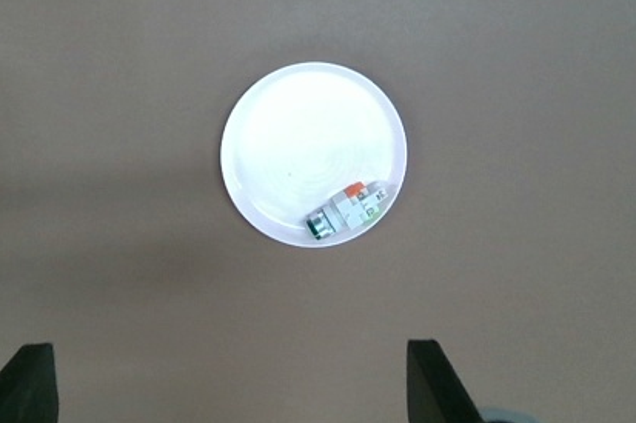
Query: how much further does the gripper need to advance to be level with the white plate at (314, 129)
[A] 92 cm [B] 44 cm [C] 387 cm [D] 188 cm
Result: [B] 44 cm
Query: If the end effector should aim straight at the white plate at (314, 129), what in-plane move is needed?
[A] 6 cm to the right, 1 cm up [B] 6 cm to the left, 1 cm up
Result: [A] 6 cm to the right, 1 cm up
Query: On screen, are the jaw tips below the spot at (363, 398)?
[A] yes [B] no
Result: [B] no
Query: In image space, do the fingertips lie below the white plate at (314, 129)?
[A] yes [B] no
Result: [A] yes
